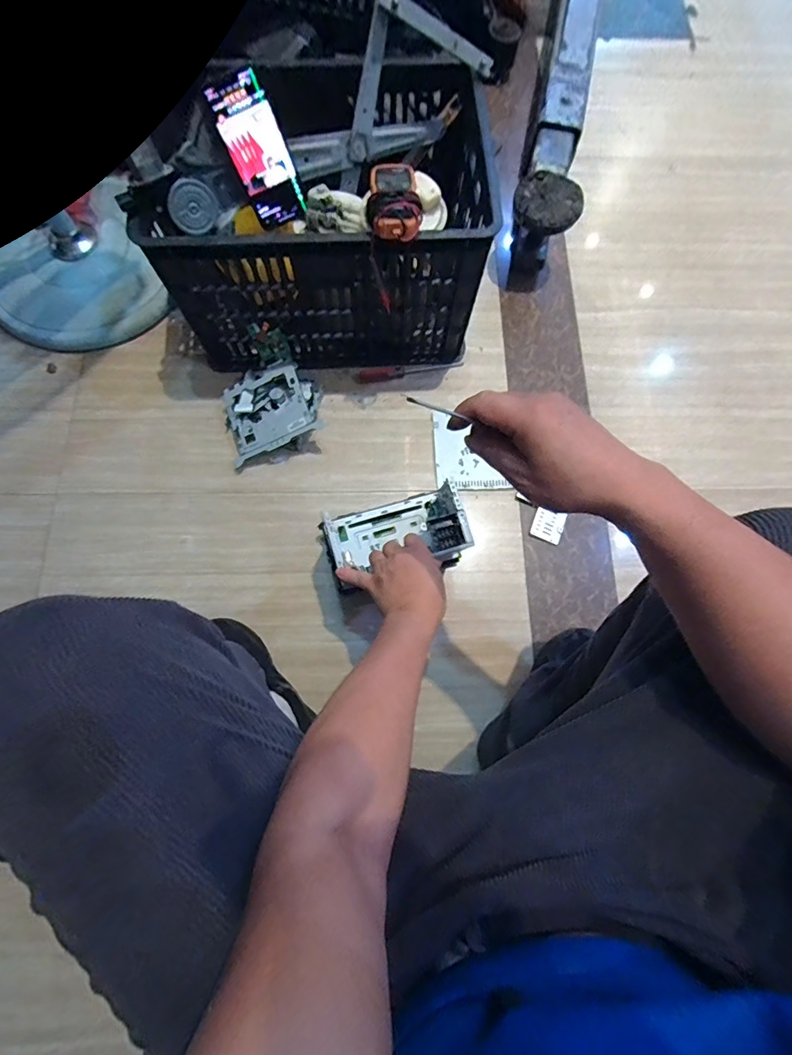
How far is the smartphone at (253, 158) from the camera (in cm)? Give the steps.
Edges: (226, 76), (289, 222)
Physical size across the line of sight ≈ 21.3 cm
Size in pixels = √((289 - 226)² + (222 - 76)²) = 159 px
Focal length ≈ 450 px
Depth = focal length × physical size / size in pixels = 450 × 21.3 / 159 = 60.3 cm
